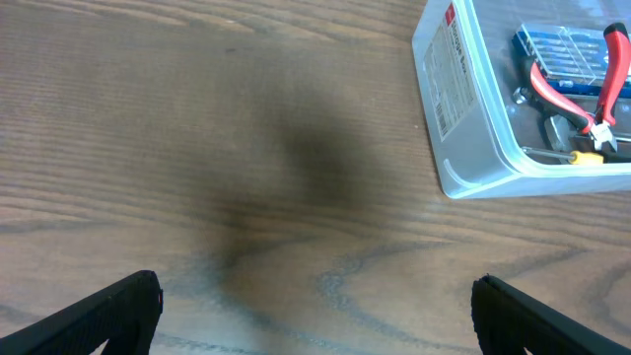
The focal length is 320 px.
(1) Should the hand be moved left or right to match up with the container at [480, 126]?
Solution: Right.
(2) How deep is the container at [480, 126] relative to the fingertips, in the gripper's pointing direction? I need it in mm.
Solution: 111 millimetres.
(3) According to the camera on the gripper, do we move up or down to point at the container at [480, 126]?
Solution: Up.
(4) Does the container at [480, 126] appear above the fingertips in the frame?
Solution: Yes.
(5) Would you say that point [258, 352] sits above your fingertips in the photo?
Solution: No.
